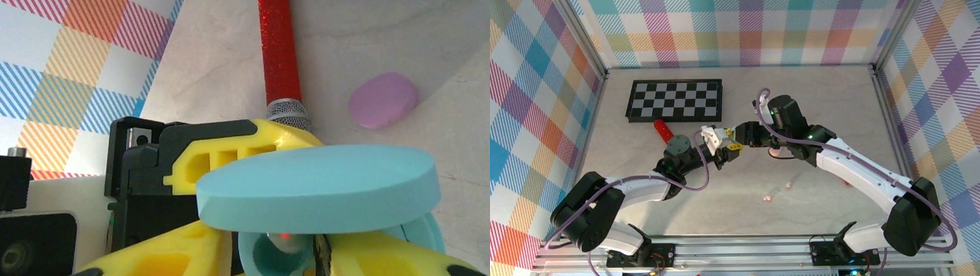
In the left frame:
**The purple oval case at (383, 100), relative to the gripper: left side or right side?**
right

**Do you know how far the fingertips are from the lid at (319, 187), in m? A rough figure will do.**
about 0.03 meters

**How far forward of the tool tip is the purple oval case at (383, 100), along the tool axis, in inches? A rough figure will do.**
about 8 inches

